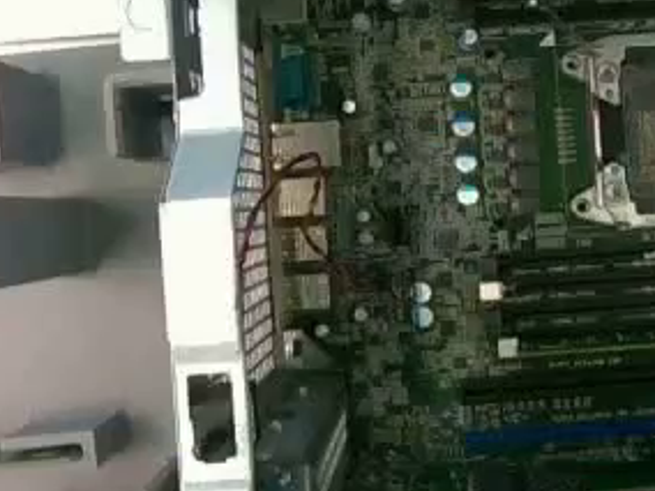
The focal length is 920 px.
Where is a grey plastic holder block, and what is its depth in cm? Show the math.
Pixel: (100, 434)
Edge pixels: (3, 439), (128, 439)
Size in the image = 128 - 3 = 125 px
True size ≈ 4.5 cm
Distance = focal length · true size / size in the image = 920 · 4.5 / 125 = 33.1 cm
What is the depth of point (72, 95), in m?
0.368
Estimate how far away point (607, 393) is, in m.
0.356
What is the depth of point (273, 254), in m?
0.323
